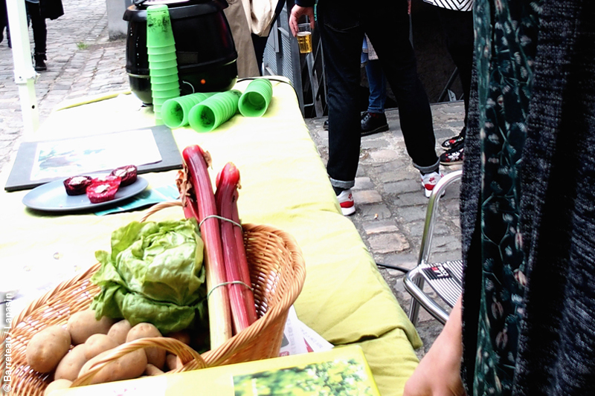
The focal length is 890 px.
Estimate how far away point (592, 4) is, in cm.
111.6
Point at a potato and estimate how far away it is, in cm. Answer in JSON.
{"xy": [117, 367], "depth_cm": 142.4}
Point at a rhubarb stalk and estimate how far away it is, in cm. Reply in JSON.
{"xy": [210, 244], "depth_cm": 162.3}
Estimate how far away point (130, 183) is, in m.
2.22
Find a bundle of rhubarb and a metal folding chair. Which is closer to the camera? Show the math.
Bundle of rhubarb: pixel (219, 243), depth ≈ 163.7 cm
Metal folding chair: pixel (434, 271), depth ≈ 243.8 cm
Comparison: 163.7 < 243.8
Answer: bundle of rhubarb
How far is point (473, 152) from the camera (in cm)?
134.3
